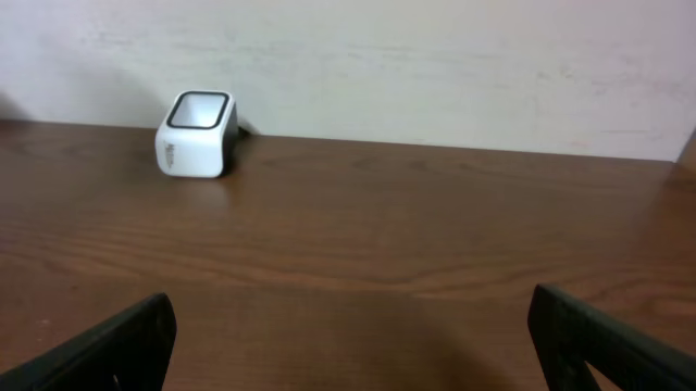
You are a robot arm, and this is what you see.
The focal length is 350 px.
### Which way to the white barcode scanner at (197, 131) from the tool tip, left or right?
Left

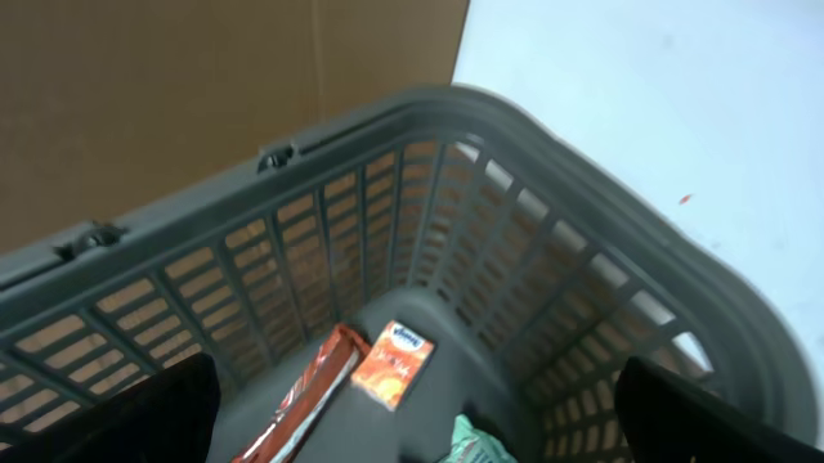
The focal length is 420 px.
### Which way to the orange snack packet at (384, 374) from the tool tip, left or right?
Left

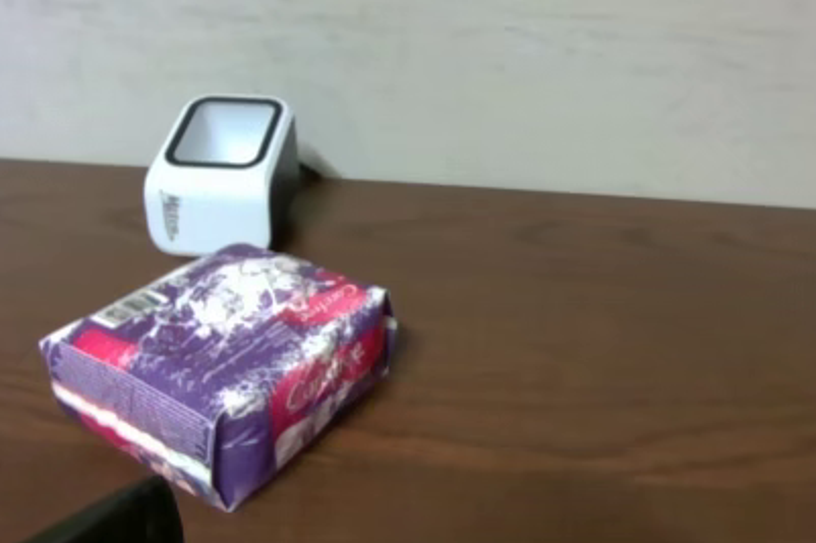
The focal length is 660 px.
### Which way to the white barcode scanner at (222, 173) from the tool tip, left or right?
Left

